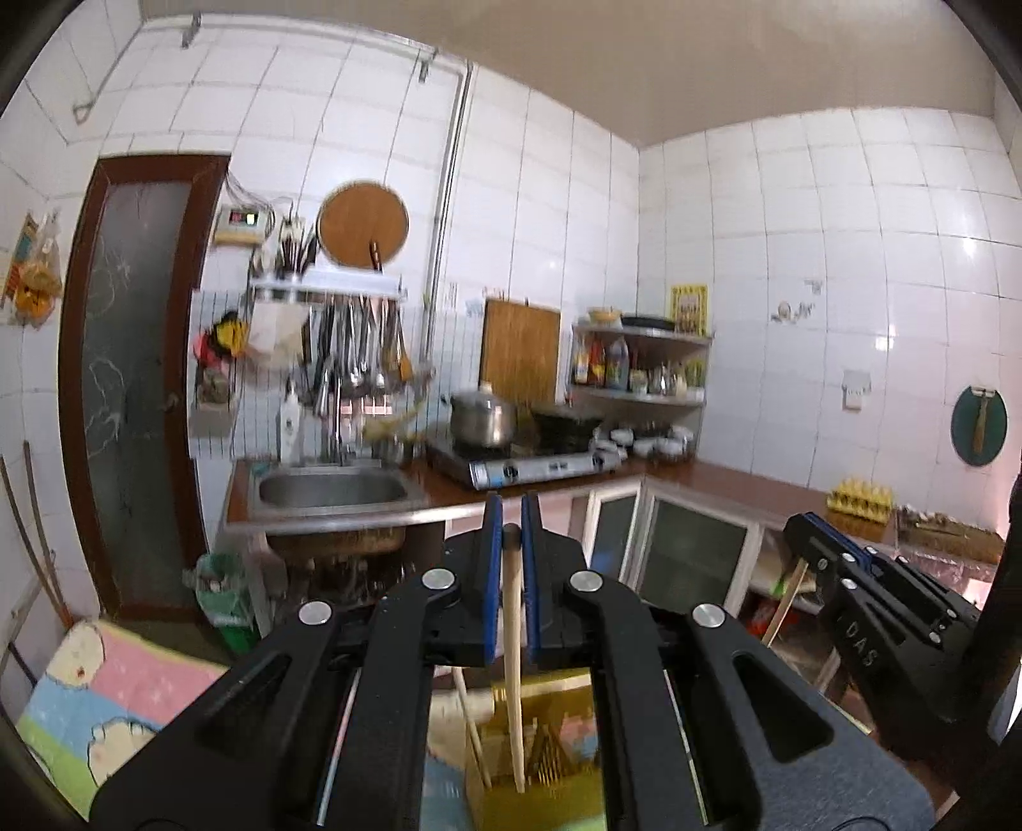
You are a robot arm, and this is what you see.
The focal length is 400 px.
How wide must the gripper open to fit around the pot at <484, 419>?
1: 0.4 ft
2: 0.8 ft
2
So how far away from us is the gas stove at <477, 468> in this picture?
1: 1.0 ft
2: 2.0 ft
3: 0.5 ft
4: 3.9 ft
4
